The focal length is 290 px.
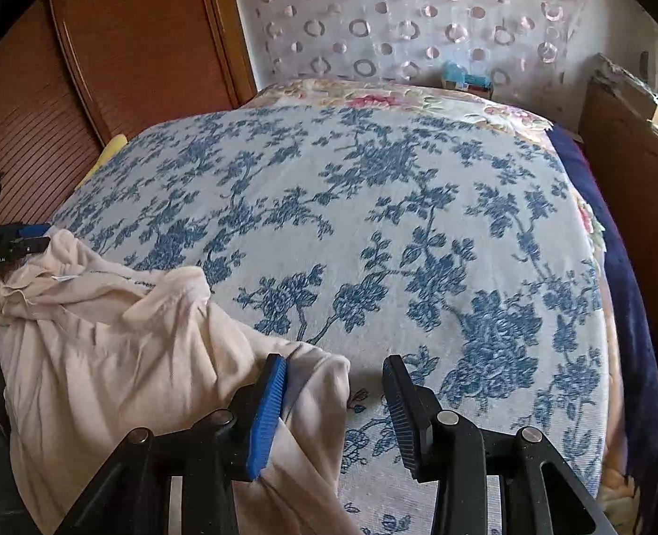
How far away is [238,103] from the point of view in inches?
48.14

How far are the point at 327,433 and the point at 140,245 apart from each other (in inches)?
9.57

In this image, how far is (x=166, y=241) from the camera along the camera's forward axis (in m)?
0.24

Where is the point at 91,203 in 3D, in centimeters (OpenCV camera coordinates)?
(-37.3, -11.0, 33.5)

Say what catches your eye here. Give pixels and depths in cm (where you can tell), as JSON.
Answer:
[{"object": "pink floral quilt", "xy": [384, 96], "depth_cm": 103.7}, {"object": "wooden wardrobe", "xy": [148, 49]}]

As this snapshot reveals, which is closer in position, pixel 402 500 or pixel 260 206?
pixel 402 500

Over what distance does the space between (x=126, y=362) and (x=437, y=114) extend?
3.573 feet

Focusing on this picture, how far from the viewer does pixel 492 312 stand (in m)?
0.16

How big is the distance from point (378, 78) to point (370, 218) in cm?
196.1

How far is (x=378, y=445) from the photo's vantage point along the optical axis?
12.0 cm

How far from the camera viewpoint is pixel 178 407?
11.3 centimetres

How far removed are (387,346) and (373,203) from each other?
0.400 ft

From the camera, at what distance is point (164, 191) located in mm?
295

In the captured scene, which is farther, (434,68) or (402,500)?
(434,68)

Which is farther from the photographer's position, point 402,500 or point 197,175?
point 197,175

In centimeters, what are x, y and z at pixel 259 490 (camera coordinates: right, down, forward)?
(-3.0, 9.3, 9.3)

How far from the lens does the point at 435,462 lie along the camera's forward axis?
0.06m

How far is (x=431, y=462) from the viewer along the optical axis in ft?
0.20
